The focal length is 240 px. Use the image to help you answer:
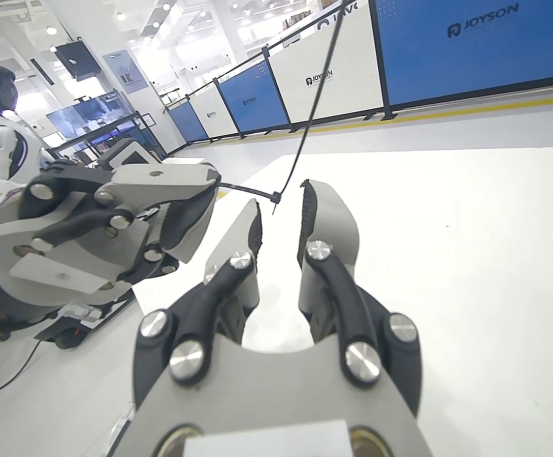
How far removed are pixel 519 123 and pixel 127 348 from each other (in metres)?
2.751

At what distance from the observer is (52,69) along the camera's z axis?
13.623 ft

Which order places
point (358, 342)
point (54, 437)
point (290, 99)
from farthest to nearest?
point (290, 99) > point (54, 437) > point (358, 342)

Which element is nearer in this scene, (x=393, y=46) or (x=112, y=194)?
(x=112, y=194)

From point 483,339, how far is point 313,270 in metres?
0.222

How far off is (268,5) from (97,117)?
4.544 metres

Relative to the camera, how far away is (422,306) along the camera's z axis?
248 millimetres

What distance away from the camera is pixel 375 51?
74.73 inches

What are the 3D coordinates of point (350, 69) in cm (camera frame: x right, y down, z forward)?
(77.5, -163.1, 214.4)

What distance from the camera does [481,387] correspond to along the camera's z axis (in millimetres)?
187

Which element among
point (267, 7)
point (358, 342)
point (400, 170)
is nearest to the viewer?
point (358, 342)

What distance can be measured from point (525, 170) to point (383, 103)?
2.333 m

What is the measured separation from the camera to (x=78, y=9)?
379.9 centimetres

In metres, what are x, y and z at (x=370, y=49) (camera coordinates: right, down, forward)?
(0.883, -1.659, 1.914)

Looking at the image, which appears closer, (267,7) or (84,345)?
(84,345)

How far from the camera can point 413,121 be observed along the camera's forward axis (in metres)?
1.896

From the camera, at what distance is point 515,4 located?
4.059 ft

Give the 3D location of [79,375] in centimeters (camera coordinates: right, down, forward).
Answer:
(-110.8, 82.1, 141.8)

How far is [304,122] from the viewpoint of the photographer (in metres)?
2.975

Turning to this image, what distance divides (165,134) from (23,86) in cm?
245.0

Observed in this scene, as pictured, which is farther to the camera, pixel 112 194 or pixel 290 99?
pixel 290 99

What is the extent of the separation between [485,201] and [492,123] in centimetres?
177.8

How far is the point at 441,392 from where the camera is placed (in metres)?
0.196
